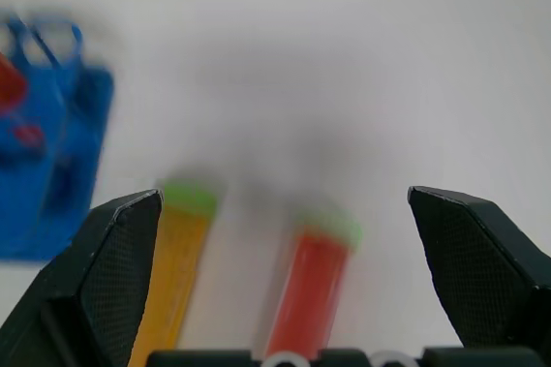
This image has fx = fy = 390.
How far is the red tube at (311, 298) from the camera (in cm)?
18.1
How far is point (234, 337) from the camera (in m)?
0.189
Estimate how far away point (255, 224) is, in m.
0.204
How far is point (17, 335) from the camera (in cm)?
5.5
